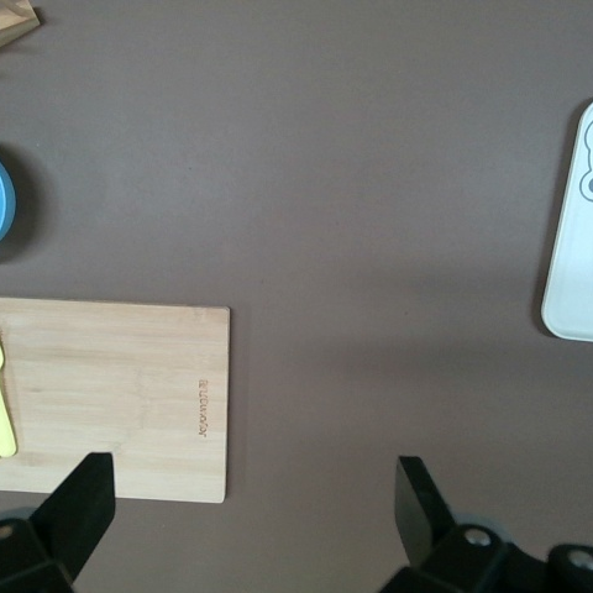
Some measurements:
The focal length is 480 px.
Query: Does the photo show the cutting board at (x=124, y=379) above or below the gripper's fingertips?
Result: above
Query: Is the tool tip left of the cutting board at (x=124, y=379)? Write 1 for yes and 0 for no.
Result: 0
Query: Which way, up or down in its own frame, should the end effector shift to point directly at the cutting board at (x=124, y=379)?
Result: down
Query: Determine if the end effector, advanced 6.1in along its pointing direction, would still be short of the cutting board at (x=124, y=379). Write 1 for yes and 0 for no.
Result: 1
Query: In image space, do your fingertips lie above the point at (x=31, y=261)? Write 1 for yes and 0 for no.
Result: 0
